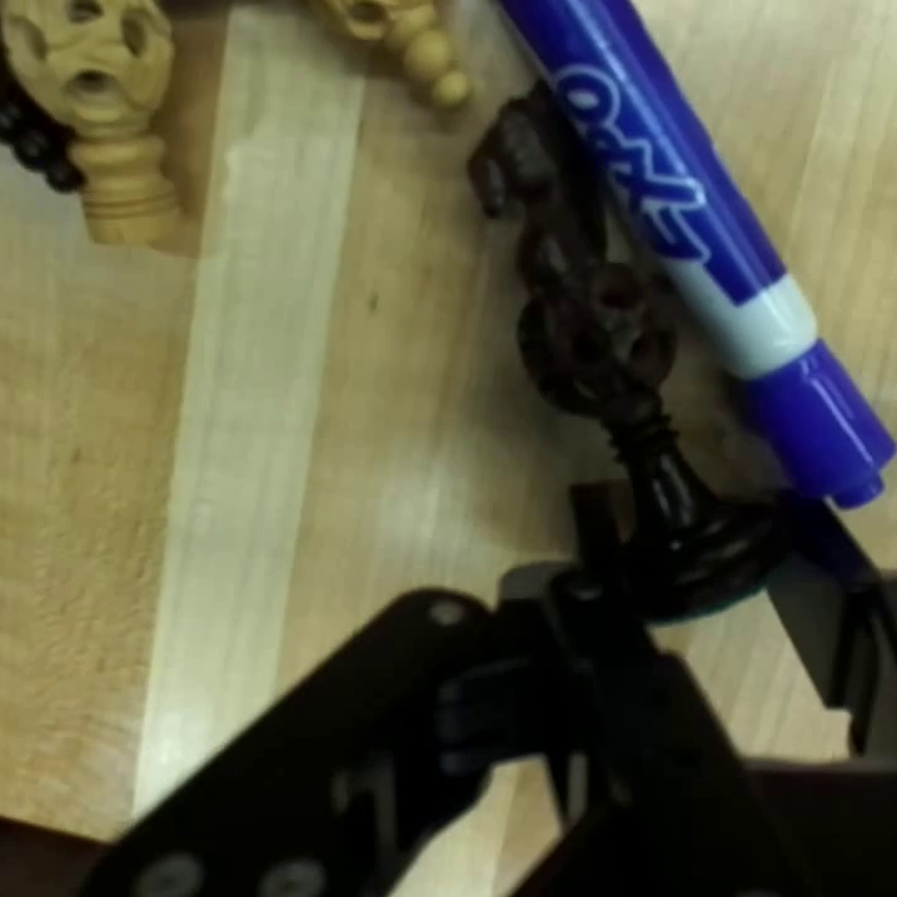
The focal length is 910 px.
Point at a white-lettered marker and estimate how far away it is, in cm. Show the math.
Pixel: (703, 236)
Endpoints: (663, 263), (752, 210)
Size in the image = √((752 - 663)² + (263 - 210)²) = 104 px
Real size ≈ 1.6 cm
Distance from the camera = focal length × real size / size in the image = 910 × 1.6 / 104 = 14.0 cm
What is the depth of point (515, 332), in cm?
16.7
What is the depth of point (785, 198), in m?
0.159
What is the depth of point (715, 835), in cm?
7.4
